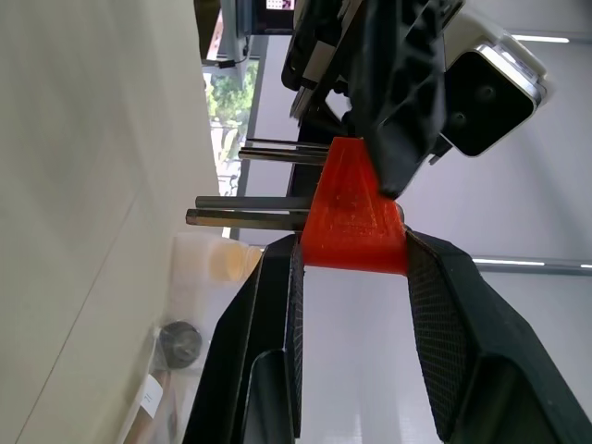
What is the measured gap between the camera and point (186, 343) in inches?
17.80

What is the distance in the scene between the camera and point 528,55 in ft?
0.430

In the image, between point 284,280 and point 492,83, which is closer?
point 284,280

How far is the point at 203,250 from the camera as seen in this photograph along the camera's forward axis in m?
0.511

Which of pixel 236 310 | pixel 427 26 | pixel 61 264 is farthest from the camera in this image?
pixel 61 264

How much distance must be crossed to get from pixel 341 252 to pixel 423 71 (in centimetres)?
4.8

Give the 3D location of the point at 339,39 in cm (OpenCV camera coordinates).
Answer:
(1.6, -6.1, 12.1)

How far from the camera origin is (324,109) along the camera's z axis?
0.156 meters

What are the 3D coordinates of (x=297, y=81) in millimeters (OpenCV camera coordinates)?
(3, -56, 146)

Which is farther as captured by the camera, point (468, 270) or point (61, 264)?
point (61, 264)

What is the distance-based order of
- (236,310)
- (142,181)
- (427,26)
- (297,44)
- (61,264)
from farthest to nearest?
(142,181), (61,264), (297,44), (427,26), (236,310)

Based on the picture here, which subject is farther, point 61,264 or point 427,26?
point 61,264

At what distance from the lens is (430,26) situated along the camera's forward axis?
9.7 cm

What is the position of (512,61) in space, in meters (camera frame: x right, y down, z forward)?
(0.080, -0.058, 0.130)

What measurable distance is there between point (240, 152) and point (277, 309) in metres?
0.106

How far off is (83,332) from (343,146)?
26.7 cm

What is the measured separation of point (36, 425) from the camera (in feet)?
0.771

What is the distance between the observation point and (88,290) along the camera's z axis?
0.959 feet

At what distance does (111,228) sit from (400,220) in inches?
11.79

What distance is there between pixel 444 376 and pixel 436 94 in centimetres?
6.3

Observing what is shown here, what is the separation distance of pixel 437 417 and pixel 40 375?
0.261 metres

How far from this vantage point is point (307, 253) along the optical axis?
0.096 m

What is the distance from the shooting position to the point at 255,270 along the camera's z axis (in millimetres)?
81
